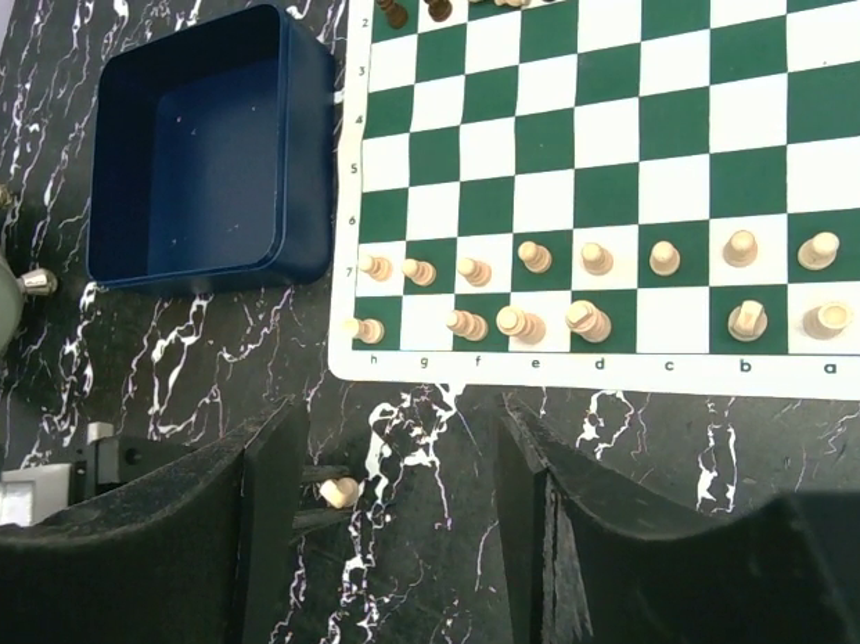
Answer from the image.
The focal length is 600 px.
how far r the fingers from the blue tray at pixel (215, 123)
about 0.422 m
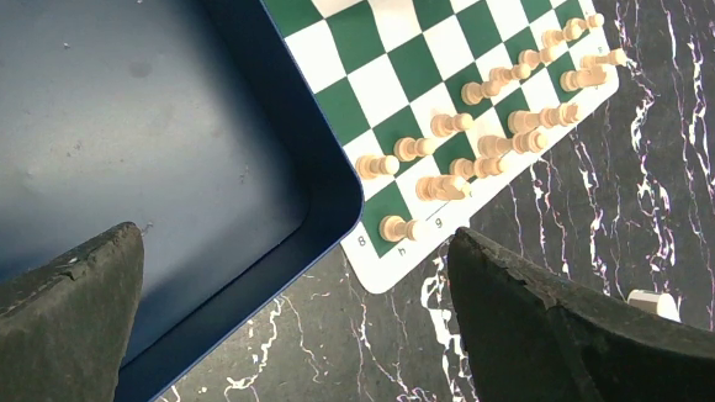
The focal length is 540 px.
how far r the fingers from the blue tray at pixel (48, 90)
about 0.162 m
